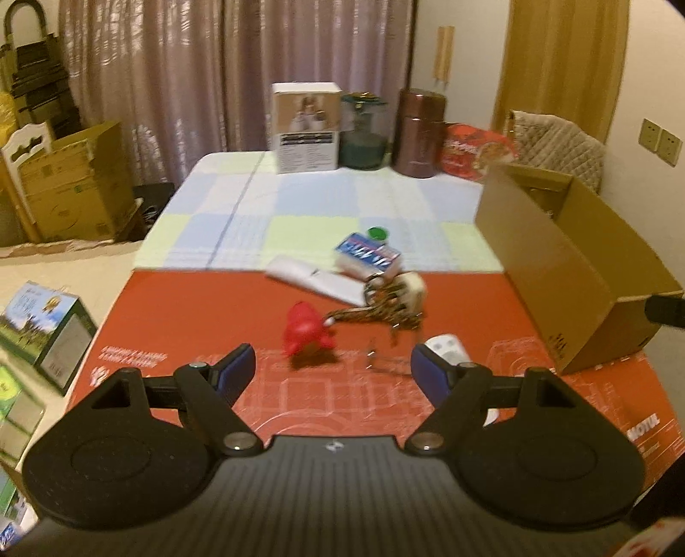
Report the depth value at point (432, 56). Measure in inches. 40.5 inches.
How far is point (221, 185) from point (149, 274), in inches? Around 10.7 inches, point to point.
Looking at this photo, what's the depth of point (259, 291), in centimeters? 40.5 centimeters or so.
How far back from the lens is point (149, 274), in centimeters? Approximately 41.5 centimeters.
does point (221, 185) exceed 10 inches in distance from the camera yes
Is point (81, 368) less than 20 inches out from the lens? yes
